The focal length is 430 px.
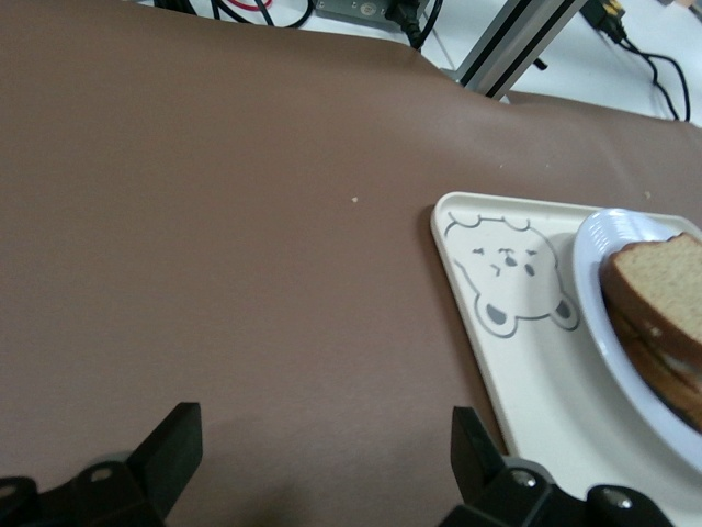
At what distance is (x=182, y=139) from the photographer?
25.8cm

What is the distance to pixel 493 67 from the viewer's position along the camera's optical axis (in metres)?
0.387

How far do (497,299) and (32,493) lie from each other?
0.271m

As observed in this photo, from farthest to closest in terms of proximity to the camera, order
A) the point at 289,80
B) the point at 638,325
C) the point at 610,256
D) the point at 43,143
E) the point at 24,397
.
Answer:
the point at 289,80, the point at 610,256, the point at 638,325, the point at 43,143, the point at 24,397

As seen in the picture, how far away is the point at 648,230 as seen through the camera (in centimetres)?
36.8

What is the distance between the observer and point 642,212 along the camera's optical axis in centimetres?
46.5

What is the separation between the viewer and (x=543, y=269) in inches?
13.39

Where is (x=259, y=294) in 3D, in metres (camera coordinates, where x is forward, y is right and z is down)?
(0.230, -0.051, 0.014)

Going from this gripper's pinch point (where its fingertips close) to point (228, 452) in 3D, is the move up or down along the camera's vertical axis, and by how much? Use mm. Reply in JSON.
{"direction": "down", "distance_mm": 19}

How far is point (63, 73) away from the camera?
0.809 feet

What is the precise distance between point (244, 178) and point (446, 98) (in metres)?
0.225

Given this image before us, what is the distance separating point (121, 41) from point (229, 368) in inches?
9.05

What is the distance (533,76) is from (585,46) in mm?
242

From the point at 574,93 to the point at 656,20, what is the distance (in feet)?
2.254

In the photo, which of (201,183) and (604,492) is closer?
(604,492)

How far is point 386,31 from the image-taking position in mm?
441

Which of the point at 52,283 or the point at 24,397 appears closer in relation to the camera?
the point at 24,397

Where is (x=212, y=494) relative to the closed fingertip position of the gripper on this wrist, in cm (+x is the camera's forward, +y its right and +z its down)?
(1.2, -4.9, 3.2)

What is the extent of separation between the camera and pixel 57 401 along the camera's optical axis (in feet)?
0.557

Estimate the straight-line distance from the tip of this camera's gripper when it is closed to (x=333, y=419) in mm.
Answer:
50

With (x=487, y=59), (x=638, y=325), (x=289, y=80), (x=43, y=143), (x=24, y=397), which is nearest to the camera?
(x=24, y=397)

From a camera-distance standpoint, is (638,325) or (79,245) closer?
(79,245)

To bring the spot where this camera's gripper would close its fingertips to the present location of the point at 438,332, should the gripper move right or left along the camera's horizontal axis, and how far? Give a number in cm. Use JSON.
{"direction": "right", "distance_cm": 6.3}

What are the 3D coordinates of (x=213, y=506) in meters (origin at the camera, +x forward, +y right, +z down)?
(0.174, -0.058, 0.098)

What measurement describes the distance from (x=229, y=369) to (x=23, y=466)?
0.270ft

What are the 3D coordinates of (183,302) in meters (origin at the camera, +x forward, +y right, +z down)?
(0.211, -0.085, 0.017)

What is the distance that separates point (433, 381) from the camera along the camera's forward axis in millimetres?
249
